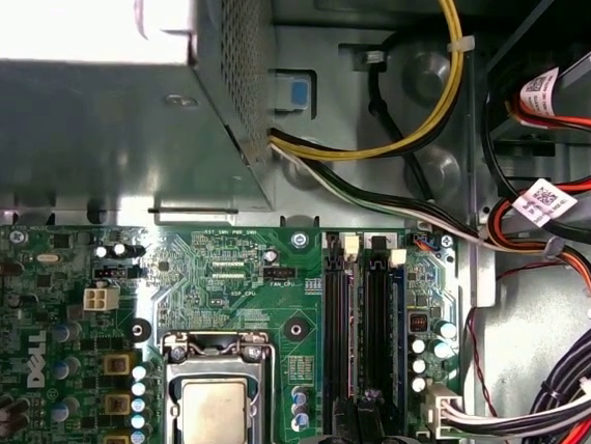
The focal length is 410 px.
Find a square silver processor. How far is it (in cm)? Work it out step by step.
Location: (215, 404)
Edge pixels: (180, 414), (247, 413)
Size in the image = sqrt((247 - 180)^2 + (414 - 413)^2) = 67 px
Physical size: about 3.0 cm
Distance from the camera = focal length * physical size / size in the image = 410 * 3.0 / 67 = 18.4 cm
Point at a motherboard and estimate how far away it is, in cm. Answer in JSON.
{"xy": [164, 350], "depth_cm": 19.2}
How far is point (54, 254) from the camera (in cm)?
19.4
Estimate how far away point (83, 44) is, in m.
0.059
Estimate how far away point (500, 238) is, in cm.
18.6
